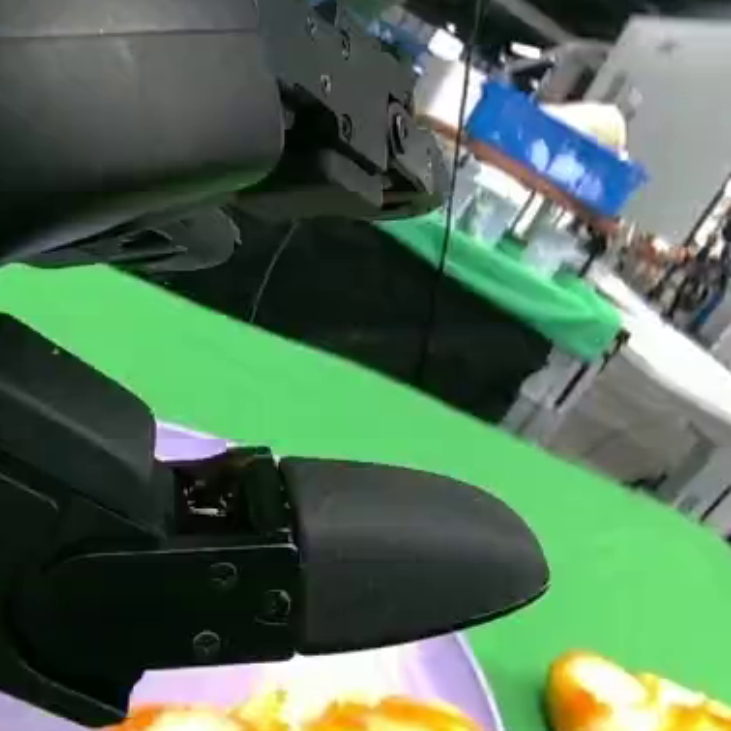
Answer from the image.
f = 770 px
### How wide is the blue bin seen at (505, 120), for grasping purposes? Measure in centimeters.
approximately 6.6 cm

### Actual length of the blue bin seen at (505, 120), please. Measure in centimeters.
approximately 22.2 cm

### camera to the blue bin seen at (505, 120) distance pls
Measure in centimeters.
approximately 95.9 cm

